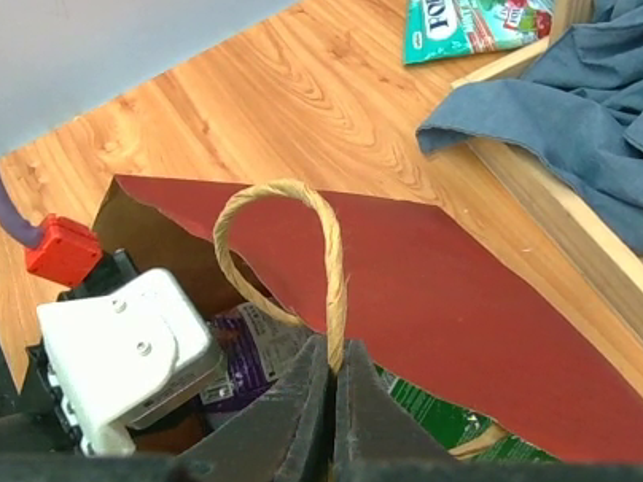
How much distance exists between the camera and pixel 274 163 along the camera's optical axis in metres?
0.610

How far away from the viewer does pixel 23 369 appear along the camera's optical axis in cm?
52.7

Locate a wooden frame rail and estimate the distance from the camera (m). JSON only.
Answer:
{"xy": [607, 261], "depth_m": 0.438}

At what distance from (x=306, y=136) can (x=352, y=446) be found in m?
0.557

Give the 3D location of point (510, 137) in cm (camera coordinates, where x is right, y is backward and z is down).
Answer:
(14.8, -48.1, -8.1)

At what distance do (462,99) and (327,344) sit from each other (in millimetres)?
442

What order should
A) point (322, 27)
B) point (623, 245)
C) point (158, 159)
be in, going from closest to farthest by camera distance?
point (623, 245)
point (158, 159)
point (322, 27)

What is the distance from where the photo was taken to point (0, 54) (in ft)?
2.222

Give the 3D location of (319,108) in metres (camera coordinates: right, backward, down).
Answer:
(-0.001, -0.641, -0.134)

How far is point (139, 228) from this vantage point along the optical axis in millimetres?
305

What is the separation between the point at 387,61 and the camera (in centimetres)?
66.4

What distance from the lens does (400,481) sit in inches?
1.26

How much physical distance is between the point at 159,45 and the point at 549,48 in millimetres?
452

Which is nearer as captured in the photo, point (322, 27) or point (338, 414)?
point (338, 414)

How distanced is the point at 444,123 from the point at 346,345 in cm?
42.2

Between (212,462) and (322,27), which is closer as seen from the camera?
(212,462)

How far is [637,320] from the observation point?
1.430 ft

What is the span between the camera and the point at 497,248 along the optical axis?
0.513 m
